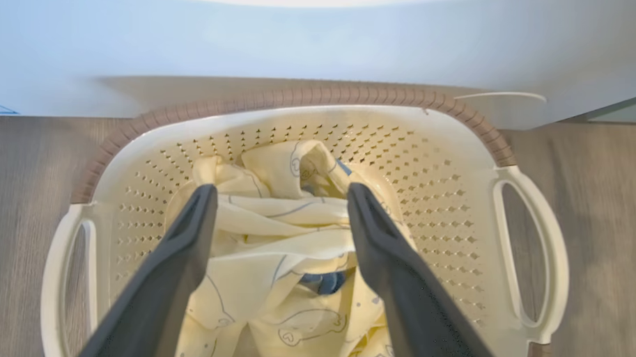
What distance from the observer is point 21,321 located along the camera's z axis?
32.2 cm

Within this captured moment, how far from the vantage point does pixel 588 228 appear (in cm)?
44.0

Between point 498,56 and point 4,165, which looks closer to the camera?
point 498,56

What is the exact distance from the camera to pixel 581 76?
23.2 cm

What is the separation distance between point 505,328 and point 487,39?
0.653 ft

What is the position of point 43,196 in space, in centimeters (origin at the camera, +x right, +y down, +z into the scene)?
(-28.9, 2.1, 33.2)

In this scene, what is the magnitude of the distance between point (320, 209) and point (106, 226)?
14.5 centimetres

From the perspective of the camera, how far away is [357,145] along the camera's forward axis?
0.297m

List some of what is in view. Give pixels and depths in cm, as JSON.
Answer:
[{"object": "clothes", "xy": [272, 247], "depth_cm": 22.9}, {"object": "basket", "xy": [292, 96], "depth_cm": 23.6}]

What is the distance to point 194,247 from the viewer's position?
0.268ft

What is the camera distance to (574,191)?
442 millimetres

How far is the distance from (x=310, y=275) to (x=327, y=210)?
0.065 metres

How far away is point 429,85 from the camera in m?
0.249

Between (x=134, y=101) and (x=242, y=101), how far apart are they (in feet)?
0.390

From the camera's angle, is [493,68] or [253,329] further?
[253,329]

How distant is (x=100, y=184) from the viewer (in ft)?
0.692

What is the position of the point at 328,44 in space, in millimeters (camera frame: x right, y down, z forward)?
(6, -74, 186)

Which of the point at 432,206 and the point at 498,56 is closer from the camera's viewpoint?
the point at 498,56
